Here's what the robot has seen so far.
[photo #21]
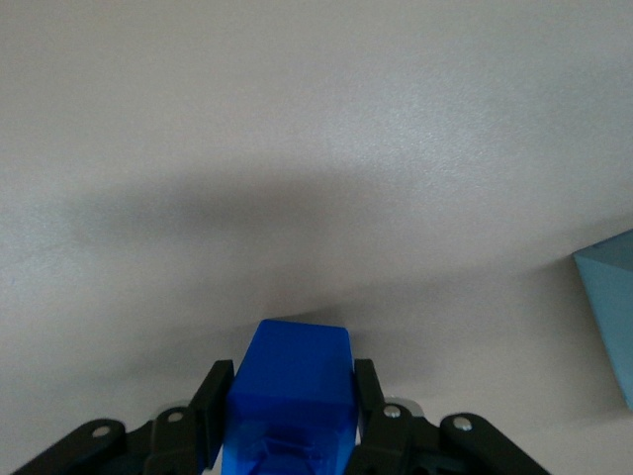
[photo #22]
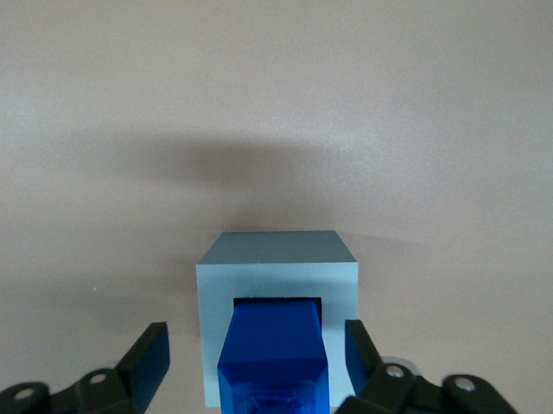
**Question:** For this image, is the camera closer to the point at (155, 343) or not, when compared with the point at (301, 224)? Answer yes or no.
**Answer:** yes

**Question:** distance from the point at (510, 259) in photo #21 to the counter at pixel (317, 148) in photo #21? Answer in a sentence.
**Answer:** The 3D distance between the point at (510, 259) in photo #21 and the counter at pixel (317, 148) in photo #21 comes to 109 millimeters.

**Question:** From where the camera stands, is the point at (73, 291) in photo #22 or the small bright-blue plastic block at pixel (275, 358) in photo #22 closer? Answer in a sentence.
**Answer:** Comparing the point at (73, 291) in photo #22 and the small bright-blue plastic block at pixel (275, 358) in photo #22, the smaller distance from the camera belongs to the small bright-blue plastic block at pixel (275, 358) in photo #22.

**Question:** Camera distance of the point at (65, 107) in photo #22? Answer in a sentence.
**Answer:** The distance between the lens and the point at (65, 107) in photo #22 is 248 millimeters.

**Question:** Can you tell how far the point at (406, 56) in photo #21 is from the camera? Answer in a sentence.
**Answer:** The point at (406, 56) in photo #21 is at a depth of 174 millimeters.

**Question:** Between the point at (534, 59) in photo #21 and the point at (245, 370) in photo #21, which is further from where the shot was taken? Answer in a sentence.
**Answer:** Between the point at (245, 370) in photo #21 and the point at (534, 59) in photo #21, the object deeper in the scene is the point at (534, 59) in photo #21.

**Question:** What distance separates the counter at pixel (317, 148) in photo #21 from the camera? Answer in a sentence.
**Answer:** Measured from the camera, the counter at pixel (317, 148) in photo #21 is 180 millimeters away.

